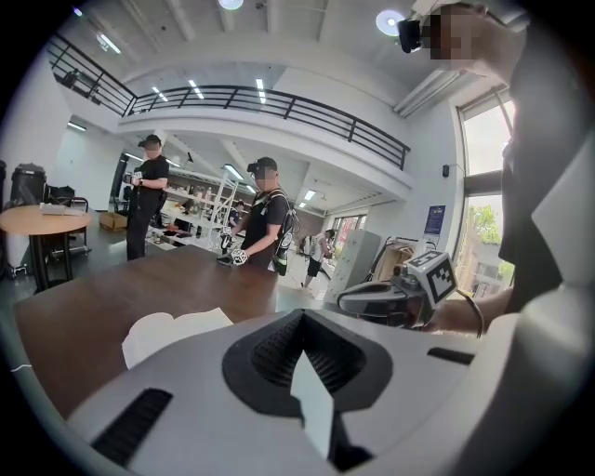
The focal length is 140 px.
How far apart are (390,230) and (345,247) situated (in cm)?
122.6

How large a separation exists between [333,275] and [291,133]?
3.377 m

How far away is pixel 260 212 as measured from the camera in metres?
1.097

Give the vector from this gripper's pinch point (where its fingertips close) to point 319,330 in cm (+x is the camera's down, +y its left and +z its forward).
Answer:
(0.7, -0.5, -2.8)

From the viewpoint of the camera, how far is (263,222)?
109.8 cm

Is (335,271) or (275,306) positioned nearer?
(275,306)

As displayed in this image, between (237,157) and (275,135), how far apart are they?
1753 mm

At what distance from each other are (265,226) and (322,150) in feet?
6.063

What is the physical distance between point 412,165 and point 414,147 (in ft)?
1.665

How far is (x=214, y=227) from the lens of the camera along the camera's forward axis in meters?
2.328

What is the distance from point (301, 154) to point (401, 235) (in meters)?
2.303

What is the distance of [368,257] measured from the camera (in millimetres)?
2810

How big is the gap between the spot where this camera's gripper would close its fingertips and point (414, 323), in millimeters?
202

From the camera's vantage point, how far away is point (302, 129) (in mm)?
1976

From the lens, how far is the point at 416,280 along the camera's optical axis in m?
0.171

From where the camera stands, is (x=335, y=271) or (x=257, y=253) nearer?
(x=257, y=253)

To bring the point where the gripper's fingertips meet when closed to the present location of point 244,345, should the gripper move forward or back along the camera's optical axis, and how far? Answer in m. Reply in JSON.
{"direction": "back", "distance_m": 0.052}

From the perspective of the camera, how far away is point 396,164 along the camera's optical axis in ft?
8.019

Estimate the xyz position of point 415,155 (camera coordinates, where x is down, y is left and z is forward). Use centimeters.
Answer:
(-177.5, -245.1, 221.7)

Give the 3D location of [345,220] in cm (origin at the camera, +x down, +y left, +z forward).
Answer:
(-68.5, -170.7, 506.8)

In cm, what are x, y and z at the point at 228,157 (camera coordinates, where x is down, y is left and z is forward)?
(-248.2, 216.4, 364.7)

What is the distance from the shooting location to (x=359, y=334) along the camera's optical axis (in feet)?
0.213

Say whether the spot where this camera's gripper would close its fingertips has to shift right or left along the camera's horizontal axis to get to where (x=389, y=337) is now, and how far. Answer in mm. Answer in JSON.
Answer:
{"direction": "right", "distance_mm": 40}

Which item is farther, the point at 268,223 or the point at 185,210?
the point at 185,210

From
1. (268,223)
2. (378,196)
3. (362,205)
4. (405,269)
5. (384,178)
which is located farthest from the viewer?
(362,205)

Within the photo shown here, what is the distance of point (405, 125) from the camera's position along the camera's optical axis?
7.774 feet

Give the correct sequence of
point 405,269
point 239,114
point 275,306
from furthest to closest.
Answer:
point 239,114
point 275,306
point 405,269
